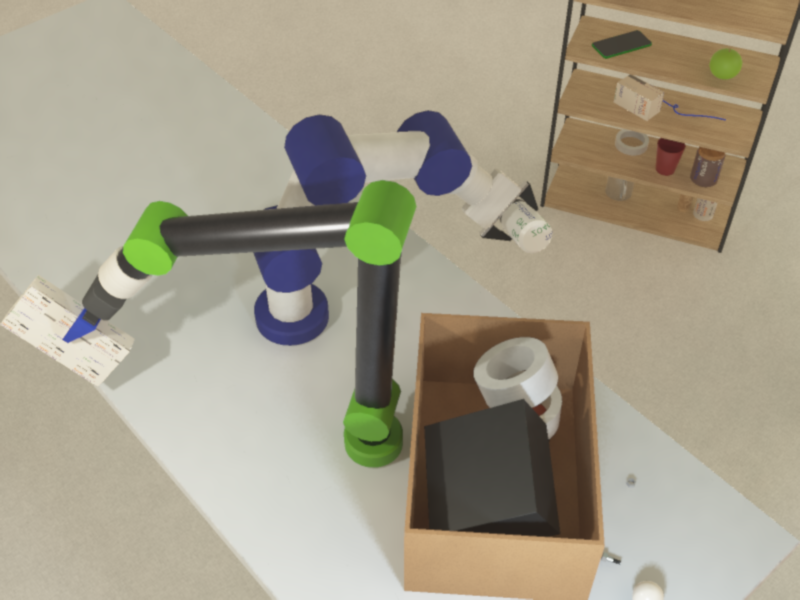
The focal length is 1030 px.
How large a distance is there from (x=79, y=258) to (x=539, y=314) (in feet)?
4.775

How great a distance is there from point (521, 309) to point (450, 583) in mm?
1601

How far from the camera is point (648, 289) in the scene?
9.923ft

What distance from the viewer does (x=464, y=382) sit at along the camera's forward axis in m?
1.709

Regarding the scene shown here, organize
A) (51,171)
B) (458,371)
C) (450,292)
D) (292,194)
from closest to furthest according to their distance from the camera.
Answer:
(292,194), (458,371), (450,292), (51,171)

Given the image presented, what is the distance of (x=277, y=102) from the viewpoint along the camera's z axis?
11.852 ft

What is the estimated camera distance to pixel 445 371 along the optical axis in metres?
1.690

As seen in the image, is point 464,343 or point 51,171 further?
point 51,171

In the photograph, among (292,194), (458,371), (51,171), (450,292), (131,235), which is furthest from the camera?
(51,171)

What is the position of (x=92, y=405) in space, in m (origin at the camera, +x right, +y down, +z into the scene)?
(-0.823, 0.282, 2.751)

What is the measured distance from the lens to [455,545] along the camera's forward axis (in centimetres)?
135.8

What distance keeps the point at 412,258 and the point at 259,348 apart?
0.340 meters

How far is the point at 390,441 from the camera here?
1597mm

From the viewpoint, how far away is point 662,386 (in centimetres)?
279.0

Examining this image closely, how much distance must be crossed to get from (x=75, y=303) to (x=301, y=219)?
1.630ft

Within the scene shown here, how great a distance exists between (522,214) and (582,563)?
0.674m

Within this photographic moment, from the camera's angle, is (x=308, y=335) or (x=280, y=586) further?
(x=308, y=335)

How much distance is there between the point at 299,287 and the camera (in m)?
1.677

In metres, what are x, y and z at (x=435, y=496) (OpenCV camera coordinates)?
(0.049, 0.273, 1.428)

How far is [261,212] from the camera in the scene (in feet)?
4.363

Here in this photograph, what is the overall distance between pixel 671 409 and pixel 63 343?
1.706 metres

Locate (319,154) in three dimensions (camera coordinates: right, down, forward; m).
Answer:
(-0.119, -0.214, 1.513)

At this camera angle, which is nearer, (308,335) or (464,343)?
(464,343)
